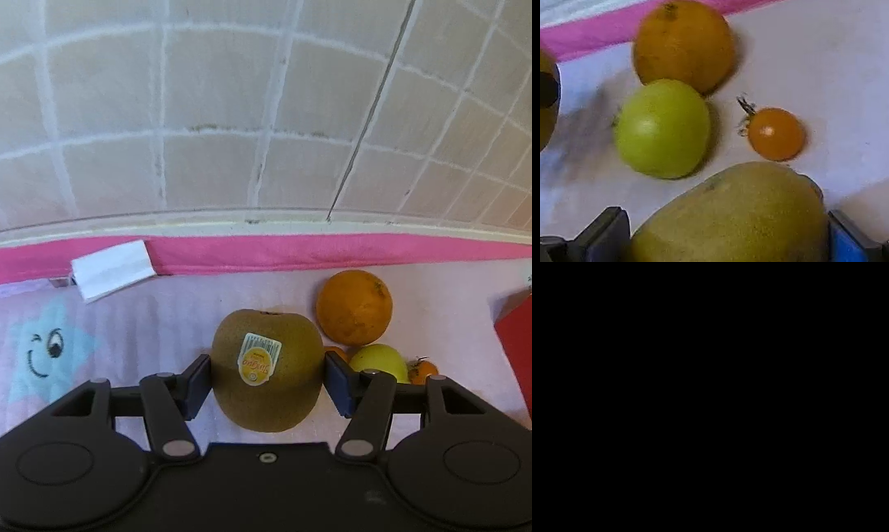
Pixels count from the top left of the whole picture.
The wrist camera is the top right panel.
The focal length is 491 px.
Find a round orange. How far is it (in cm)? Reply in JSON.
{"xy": [684, 45], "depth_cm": 25.3}
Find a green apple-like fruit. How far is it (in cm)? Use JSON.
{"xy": [661, 128], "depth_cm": 22.5}
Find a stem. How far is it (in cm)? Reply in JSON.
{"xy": [747, 109], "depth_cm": 23.1}
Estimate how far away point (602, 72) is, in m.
0.337
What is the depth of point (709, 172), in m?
0.237
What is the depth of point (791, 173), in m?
0.132
